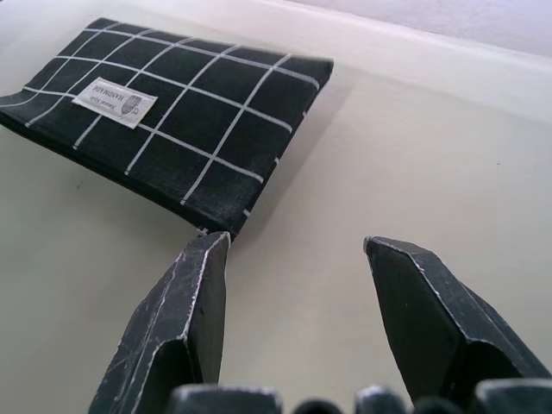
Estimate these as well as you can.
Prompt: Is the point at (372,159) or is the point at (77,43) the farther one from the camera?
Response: The point at (77,43) is further away.

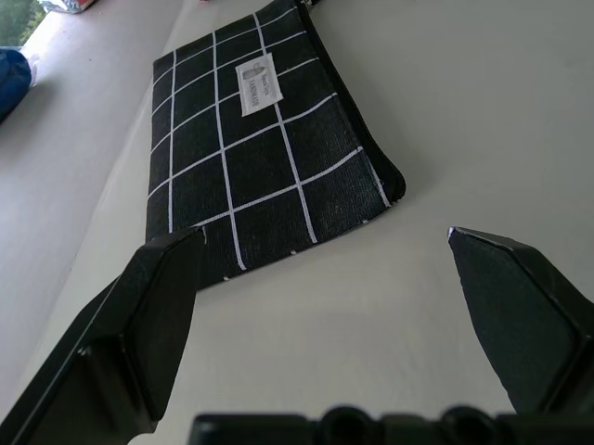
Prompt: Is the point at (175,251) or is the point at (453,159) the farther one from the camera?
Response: The point at (453,159) is further away.

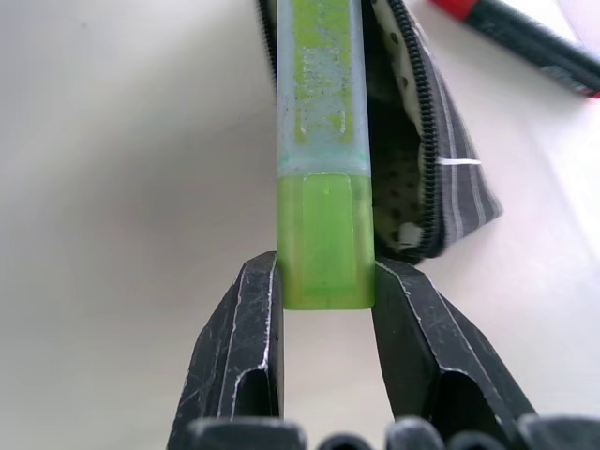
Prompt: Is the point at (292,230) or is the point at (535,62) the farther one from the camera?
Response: The point at (535,62) is further away.

